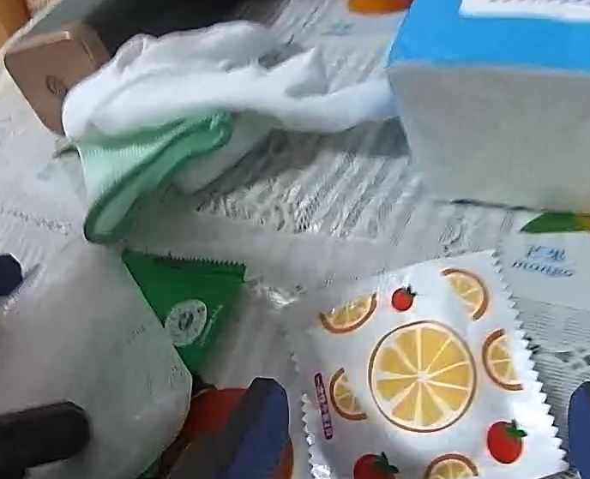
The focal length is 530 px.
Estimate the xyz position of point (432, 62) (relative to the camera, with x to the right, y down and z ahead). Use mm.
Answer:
(32, -44, 122)

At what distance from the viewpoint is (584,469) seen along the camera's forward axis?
0.290ft

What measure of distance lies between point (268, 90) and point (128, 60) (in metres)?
0.072

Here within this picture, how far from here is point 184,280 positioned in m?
0.177

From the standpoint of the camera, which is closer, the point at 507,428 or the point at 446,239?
the point at 507,428

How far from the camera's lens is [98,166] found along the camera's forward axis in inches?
8.10

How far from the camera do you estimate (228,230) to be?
0.186 metres

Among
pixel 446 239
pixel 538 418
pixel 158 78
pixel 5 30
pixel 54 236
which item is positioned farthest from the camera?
pixel 5 30

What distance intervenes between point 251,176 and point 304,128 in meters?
0.032

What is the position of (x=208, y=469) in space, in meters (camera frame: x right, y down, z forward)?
(-0.017, 0.040, 0.087)

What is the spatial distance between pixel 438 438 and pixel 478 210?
0.072 metres

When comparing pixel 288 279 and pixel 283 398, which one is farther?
pixel 288 279

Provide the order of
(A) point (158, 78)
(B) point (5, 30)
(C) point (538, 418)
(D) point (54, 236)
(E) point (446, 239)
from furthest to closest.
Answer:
(B) point (5, 30), (D) point (54, 236), (A) point (158, 78), (E) point (446, 239), (C) point (538, 418)

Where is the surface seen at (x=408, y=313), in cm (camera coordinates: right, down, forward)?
(3.1, 2.0, 14.1)

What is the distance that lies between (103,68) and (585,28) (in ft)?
0.675

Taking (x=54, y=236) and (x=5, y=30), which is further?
(x=5, y=30)

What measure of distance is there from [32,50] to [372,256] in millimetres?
210

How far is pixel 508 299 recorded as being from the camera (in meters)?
0.133

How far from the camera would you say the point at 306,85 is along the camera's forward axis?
0.591ft

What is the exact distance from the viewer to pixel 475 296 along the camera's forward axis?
0.136 metres

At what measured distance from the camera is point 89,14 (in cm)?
22.4

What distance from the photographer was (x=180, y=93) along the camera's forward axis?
0.185 metres

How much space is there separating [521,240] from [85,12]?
8.74 inches
